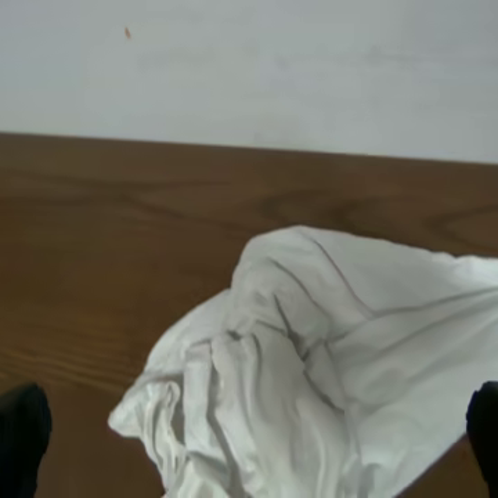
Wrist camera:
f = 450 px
**Question:** Please find the distance between the white cloth at pixel [299, 394] and the gripper's fingertips.
**Answer:** 33.0 cm in a straight line.

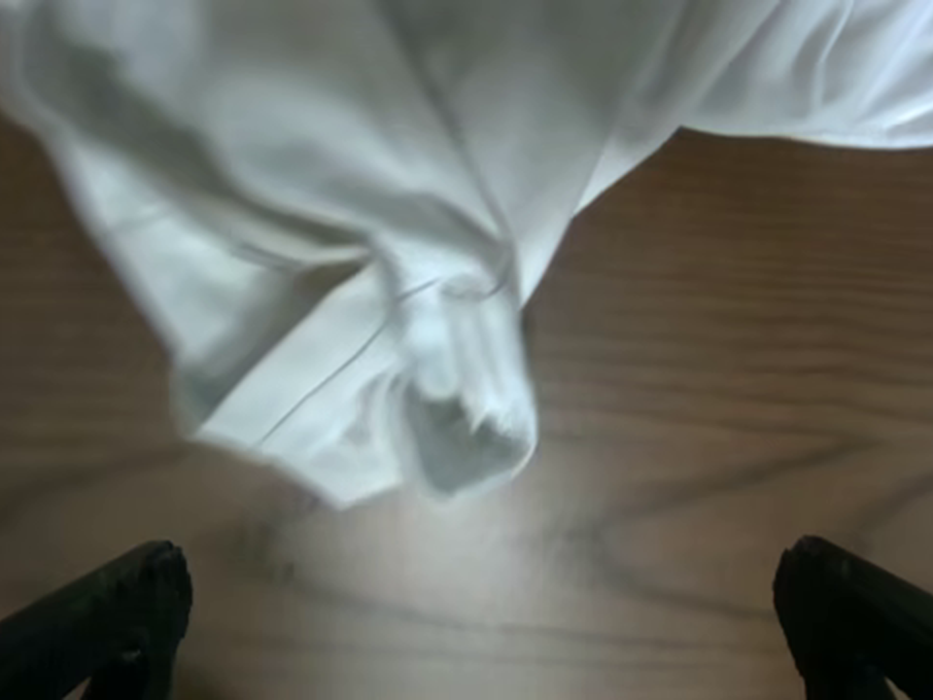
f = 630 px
**Question:** Please find the distance between the white cloth at pixel [335, 158] and the gripper's fingertips.
**Answer:** 11.6 cm in a straight line.

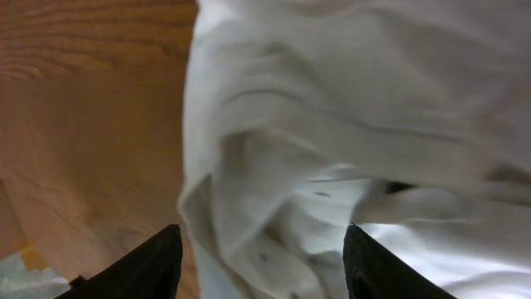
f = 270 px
**Question:** Please find the distance between the white cloth at pixel [349, 91] and the gripper's fingertips.
**Answer:** 7.1 cm in a straight line.

